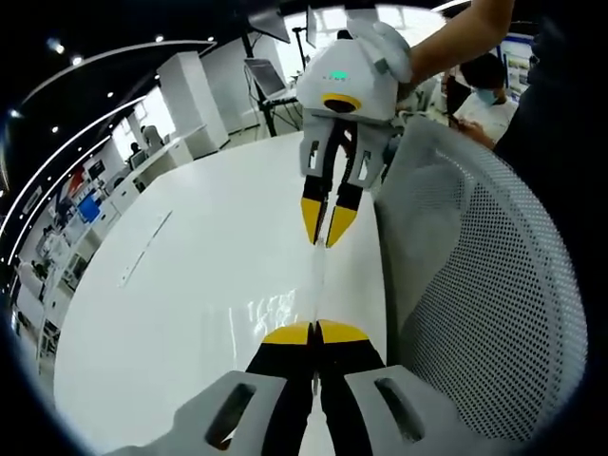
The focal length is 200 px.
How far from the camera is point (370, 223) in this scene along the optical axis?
12.24 inches

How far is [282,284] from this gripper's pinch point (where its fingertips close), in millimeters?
150

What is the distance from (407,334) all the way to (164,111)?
586.2 centimetres

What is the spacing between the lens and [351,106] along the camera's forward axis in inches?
4.53

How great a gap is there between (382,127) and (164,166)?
3396 mm

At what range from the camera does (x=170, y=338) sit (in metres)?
0.227

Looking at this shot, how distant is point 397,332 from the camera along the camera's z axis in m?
0.199

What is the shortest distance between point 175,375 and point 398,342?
306 mm

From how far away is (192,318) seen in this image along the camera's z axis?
0.823ft

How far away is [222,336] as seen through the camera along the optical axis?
0.734ft

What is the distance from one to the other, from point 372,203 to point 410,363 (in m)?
0.264

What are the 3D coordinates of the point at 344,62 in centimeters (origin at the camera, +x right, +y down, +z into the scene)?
(2.1, -10.0, 8.9)

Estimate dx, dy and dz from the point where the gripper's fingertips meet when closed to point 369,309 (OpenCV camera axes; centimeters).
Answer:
(7.2, 4.4, 9.1)

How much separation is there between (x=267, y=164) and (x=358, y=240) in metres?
0.403

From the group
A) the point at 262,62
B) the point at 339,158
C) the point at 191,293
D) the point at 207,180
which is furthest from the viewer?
the point at 262,62

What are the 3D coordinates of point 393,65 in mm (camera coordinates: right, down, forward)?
(55, -107, 90)

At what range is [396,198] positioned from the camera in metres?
0.286

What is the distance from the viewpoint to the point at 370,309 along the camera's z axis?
8.43 inches

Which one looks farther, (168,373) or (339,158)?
(339,158)

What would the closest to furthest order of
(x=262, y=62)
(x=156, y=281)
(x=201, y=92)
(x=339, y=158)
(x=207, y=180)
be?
(x=156, y=281), (x=339, y=158), (x=207, y=180), (x=262, y=62), (x=201, y=92)

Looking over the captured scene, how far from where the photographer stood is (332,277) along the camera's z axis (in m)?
0.258

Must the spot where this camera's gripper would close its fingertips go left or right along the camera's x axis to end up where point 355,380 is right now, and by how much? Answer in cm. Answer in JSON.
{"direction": "right", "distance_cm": 1.8}

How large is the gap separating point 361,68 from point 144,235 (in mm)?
695

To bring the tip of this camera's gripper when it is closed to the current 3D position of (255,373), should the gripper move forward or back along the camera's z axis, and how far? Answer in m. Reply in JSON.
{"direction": "back", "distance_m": 0.066}

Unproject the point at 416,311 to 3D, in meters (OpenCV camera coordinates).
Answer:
(0.122, 0.094, 0.193)

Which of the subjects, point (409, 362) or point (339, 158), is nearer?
point (409, 362)

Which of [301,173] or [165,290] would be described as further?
[165,290]
